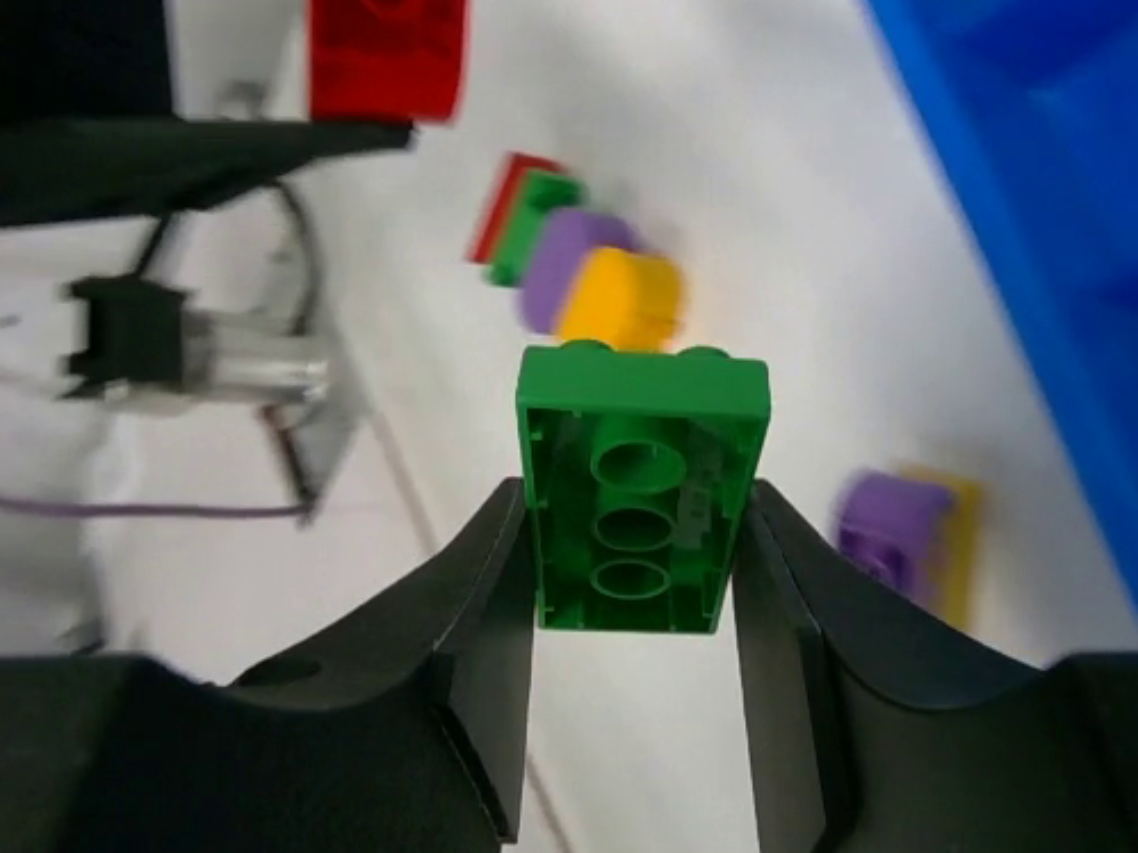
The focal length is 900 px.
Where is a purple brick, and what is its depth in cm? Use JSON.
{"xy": [573, 233], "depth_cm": 41.1}
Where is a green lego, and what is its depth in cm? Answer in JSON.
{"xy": [639, 443], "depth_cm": 12.7}
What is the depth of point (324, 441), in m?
0.634
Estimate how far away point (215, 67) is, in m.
0.832
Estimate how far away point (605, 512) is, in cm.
13.0
